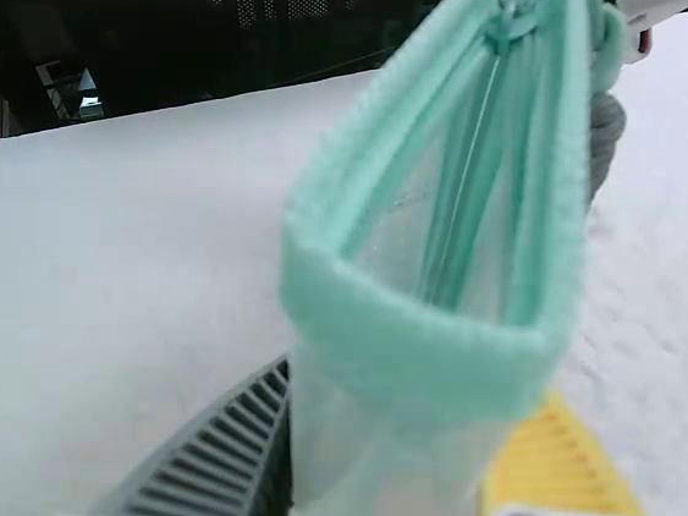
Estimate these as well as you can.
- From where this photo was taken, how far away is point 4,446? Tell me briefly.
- Along the camera's viewing axis, point 4,446 is 27.1 cm out.
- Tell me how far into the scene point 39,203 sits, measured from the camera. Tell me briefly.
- Point 39,203 is at a depth of 39.9 cm.
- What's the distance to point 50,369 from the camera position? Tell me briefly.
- Measured from the camera, point 50,369 is 30.1 cm away.
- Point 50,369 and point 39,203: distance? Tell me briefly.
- The Euclidean distance from point 50,369 to point 39,203 measures 15.2 cm.
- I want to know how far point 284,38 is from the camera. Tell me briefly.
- The distance from the camera to point 284,38 is 66.8 cm.
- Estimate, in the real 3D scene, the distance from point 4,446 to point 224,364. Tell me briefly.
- The real-world distance between point 4,446 and point 224,364 is approximately 10.9 cm.
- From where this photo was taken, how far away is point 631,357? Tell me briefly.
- The z-distance from the camera to point 631,357 is 29.3 cm.
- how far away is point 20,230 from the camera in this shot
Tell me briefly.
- In this image, the depth of point 20,230 is roughly 38.0 cm.
